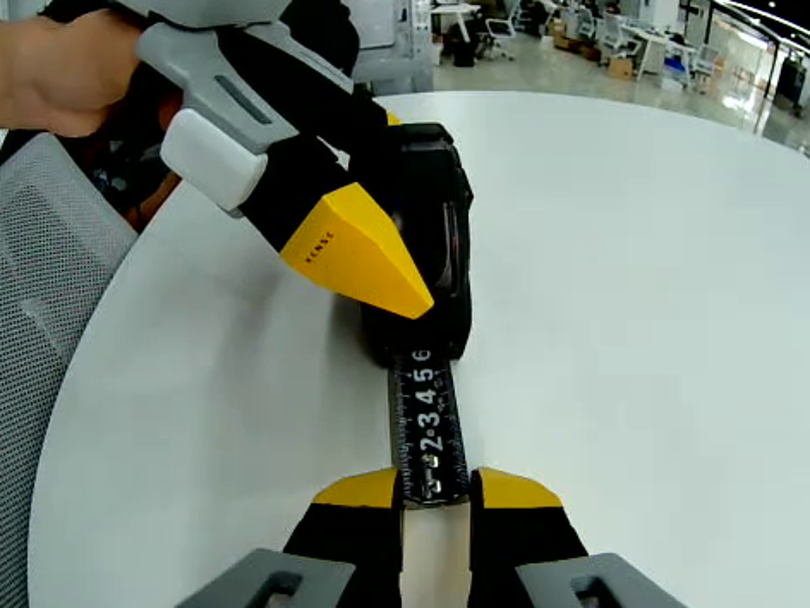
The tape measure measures 2.3 centimeters across.
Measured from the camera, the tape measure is 11.5 centimeters away.
